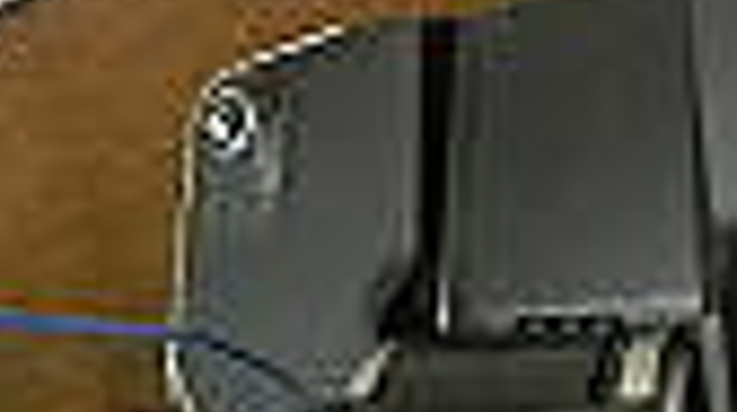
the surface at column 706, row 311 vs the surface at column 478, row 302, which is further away the surface at column 478, row 302
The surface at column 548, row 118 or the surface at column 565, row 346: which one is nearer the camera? the surface at column 565, row 346
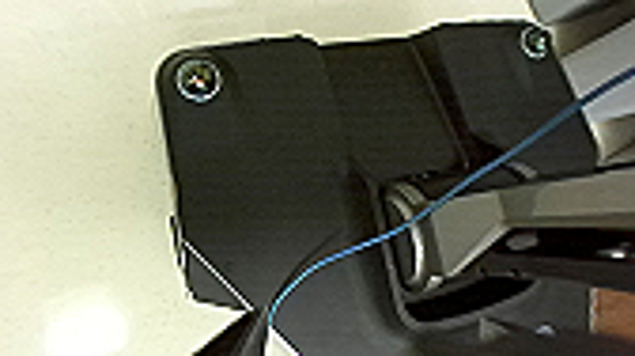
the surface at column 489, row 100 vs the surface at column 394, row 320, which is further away the surface at column 489, row 100
